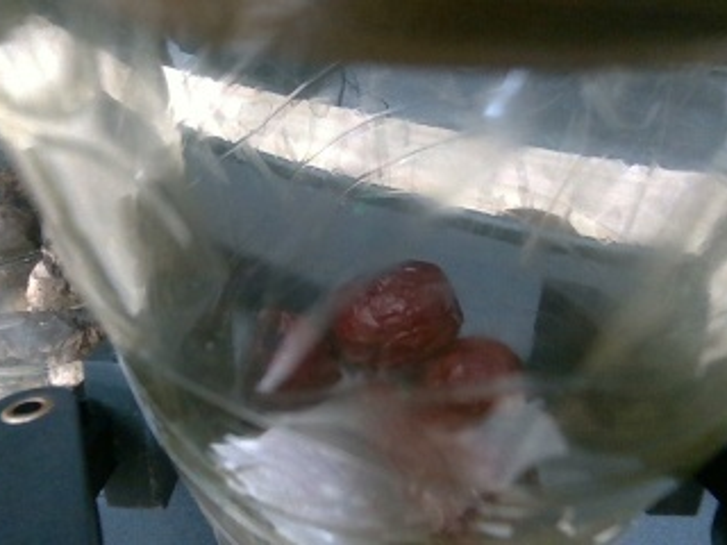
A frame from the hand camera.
Prompt: Which is the more distant of the spot at pixel (707, 471) and the spot at pixel (44, 500)?
Response: the spot at pixel (707, 471)

Prompt: What's the camera depth reading for the spot at pixel (42, 428)? Answer in centimetres.
Response: 5.7 cm.

Prompt: The spot at pixel (37, 462) is how far from the camera? Answer in centimetres.
Response: Close to 5.2 cm.

Prompt: What distance separates the spot at pixel (37, 448) from the camera? Answer in centimetres.
Response: I'd say 5.4 cm.

Prompt: How far away does the spot at pixel (71, 414) sit from the point where this was shot? Answer in centimetres.
Response: 6.0 cm.

Prompt: Find the real distance, not the image one, between the spot at pixel (112, 380) and the spot at pixel (707, 471). Answer in centimetres.
Response: About 8.3 cm.

Prompt: What's the range from the camera to the spot at pixel (112, 380)? Answer in centimetres.
Response: Around 6.8 cm.

